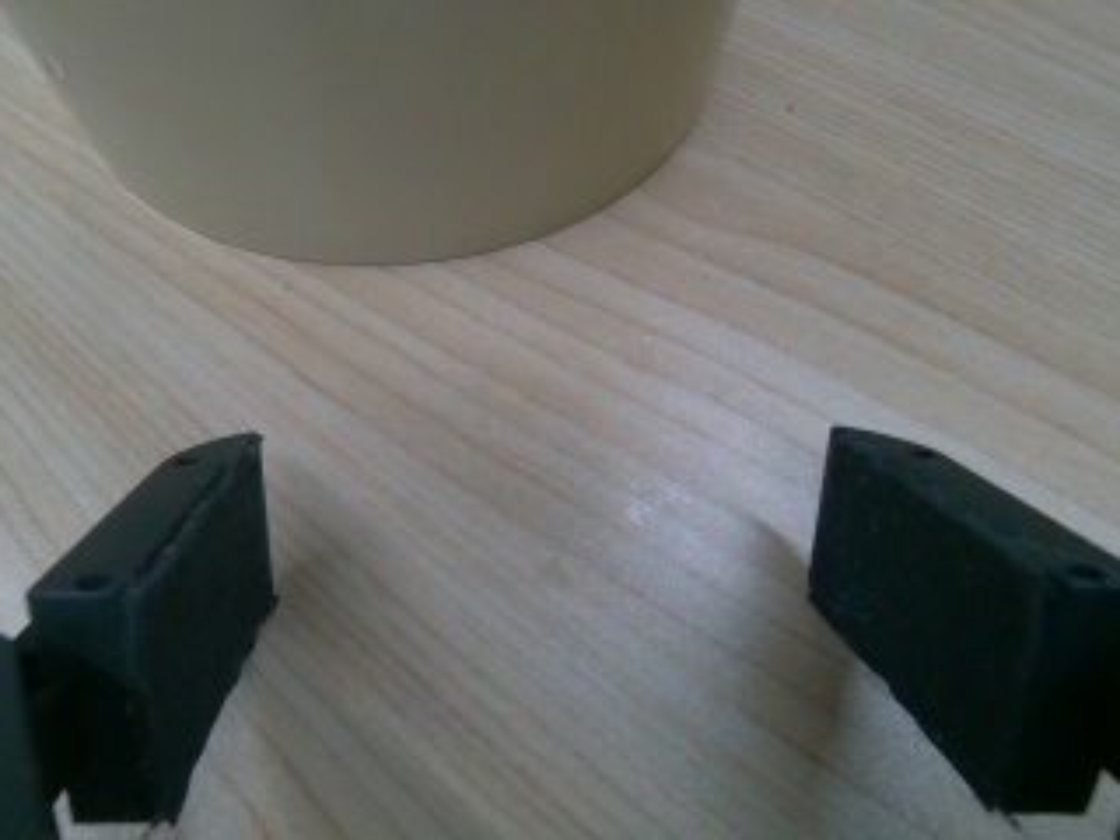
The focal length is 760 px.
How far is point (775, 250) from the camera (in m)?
0.13
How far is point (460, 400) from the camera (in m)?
0.12
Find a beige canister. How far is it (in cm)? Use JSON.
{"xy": [337, 131], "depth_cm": 10.7}
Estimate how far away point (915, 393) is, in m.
0.12
